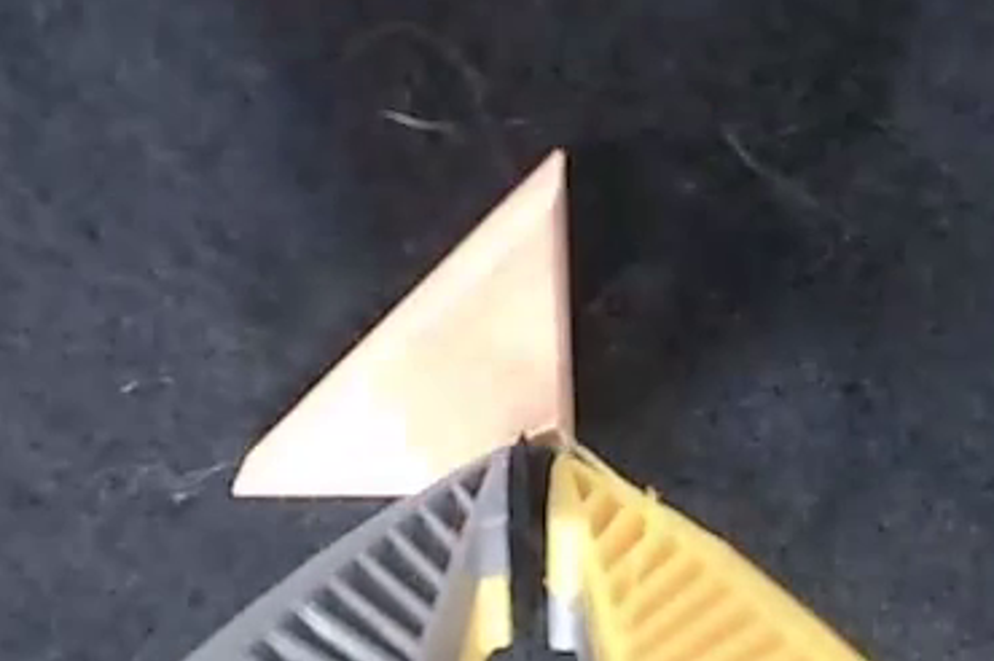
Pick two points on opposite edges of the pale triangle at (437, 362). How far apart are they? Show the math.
Actual span ~ 1.7 cm
Edge pixels: (390, 314), (512, 439)
Span in the image = sqrt((512 - 390)**2 + (439 - 314)**2) = 175 px
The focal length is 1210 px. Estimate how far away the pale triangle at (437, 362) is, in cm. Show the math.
Depth = focal length * actual span / span in the image = 1210 * 1.7 / 175 = 11.8 cm
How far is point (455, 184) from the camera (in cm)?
11.1
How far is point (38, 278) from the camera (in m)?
0.118
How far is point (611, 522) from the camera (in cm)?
11.3
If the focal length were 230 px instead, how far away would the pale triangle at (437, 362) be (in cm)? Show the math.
Depth = focal length * actual span / span in the image = 230 * 1.7 / 175 = 2.2 cm
